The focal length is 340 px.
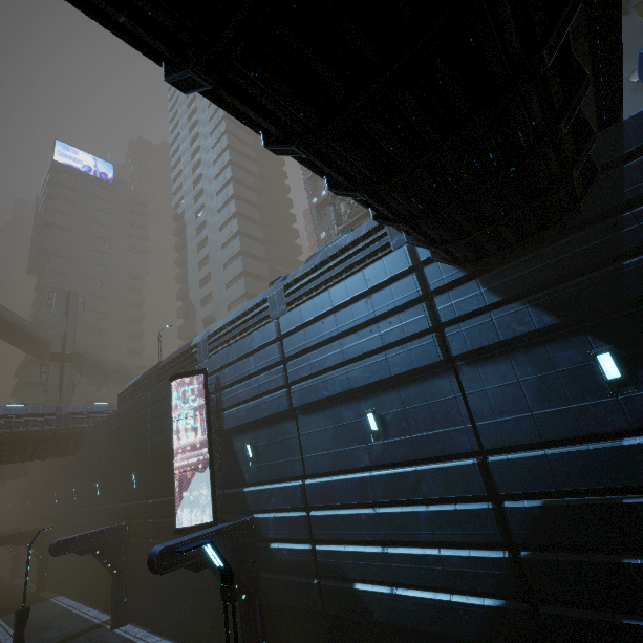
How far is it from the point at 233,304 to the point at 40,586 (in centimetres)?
3113

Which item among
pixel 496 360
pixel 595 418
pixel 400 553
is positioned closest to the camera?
pixel 595 418

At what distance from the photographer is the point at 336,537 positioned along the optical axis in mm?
10028

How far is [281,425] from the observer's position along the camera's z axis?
41.2ft

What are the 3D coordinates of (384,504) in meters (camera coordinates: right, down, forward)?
(1.73, 5.04, 9.26)

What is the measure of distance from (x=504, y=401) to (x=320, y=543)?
727 cm

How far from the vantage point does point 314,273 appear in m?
12.9

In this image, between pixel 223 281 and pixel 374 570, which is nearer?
pixel 374 570

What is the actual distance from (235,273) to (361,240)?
32716 mm

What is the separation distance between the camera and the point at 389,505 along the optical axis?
9.29m

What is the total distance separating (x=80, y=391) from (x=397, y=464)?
54.7 metres

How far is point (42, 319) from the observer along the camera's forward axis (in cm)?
4993

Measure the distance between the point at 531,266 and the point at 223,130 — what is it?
175ft

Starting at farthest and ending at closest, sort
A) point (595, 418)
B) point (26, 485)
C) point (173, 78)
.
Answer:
point (26, 485)
point (595, 418)
point (173, 78)

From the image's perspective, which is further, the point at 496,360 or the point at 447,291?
the point at 447,291

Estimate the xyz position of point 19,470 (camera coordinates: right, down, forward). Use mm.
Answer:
(-35032, 17256, 38268)

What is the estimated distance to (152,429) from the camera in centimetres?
1920

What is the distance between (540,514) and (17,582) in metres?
49.5

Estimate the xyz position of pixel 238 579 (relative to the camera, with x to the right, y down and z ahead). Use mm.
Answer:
(-2848, 8850, 11408)

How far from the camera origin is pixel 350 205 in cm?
2766

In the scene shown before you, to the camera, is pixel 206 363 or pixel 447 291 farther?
pixel 206 363

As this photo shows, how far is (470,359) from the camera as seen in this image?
27.8ft

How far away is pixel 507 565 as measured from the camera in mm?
7148
